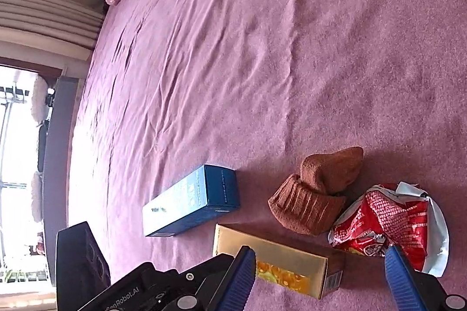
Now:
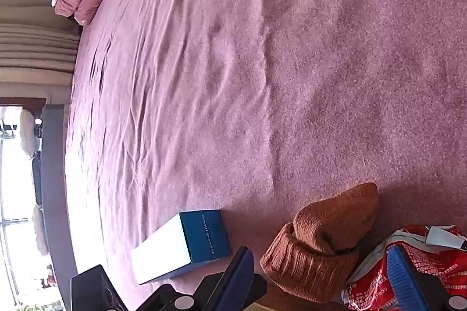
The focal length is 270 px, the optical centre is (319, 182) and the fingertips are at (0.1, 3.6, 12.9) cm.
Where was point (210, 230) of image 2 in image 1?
[226, 183]
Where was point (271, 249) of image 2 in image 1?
[279, 190]
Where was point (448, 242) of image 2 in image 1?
[411, 192]
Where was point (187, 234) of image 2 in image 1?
[208, 181]
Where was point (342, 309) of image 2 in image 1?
[327, 247]
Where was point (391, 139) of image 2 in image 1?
[377, 120]
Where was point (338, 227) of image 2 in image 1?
[332, 170]
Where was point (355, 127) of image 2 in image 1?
[352, 110]
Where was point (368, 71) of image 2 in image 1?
[367, 72]
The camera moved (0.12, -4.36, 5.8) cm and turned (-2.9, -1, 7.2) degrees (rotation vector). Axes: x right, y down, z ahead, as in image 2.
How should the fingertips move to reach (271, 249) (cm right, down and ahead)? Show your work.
Same point in image 1: (279, 190)
Lens distortion: small
Corrected for the turn = (279, 190) rotated by (2.9, 1, -7.2) degrees = (284, 181)
Parallax in y = 181 − 249 = -68 px
Pixels from centre = 181 − 182 = -1 px
Depth = (focal length × move down − pixels from centre × move ahead) ÷ parallax = (270 × (-4.36) − (-1) × 5.8) ÷ (-68) = (-1177.2 − (-5.8)) ÷ (-68) = -1171.4 ÷ (-68) = 17.2 cm
Right of the camera ≈ -3.2 cm
Down from the camera ≈ 4.4 cm
Offset = (right, down, depth) − fingertips = (-3.2, 4.4, 17.2) − (0.1, 3.6, 12.9) = (-3.3, 0.8, 4.3) cm
Would closing now pinch that exact spot? no
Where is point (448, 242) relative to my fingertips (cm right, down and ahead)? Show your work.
Same point in image 1: (411, 192)
Lens distortion: too large to triangulate
Depth ≈ 13.2 cm
Right of the camera ≈ 7.0 cm
Down from the camera ≈ 3.3 cm
Offset = (right, down, depth) − fingertips = (7.0, 3.3, 13.2) − (0.1, 3.6, 12.9) = (6.9, -0.3, 0.3) cm
Would closing now pinch that exact spot? no
